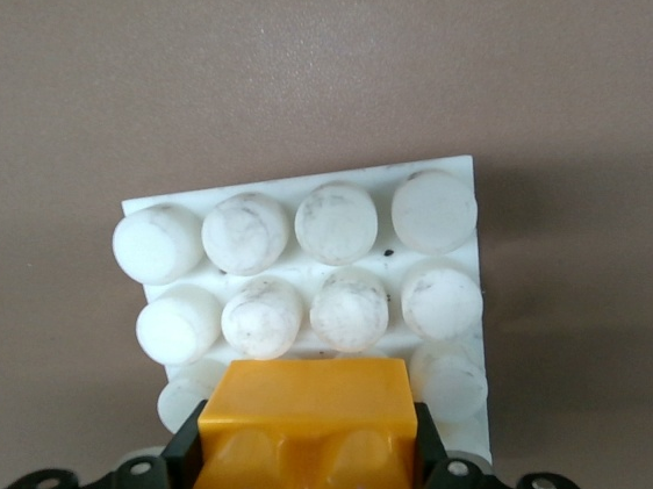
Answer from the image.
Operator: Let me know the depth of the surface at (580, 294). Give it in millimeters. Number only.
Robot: 164
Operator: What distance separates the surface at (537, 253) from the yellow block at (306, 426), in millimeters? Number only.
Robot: 103
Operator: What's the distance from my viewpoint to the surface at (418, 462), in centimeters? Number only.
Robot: 12.2
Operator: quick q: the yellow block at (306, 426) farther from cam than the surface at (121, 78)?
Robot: no
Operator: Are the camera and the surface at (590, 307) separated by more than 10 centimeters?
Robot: yes
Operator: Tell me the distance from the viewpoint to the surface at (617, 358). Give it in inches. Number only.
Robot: 6.7
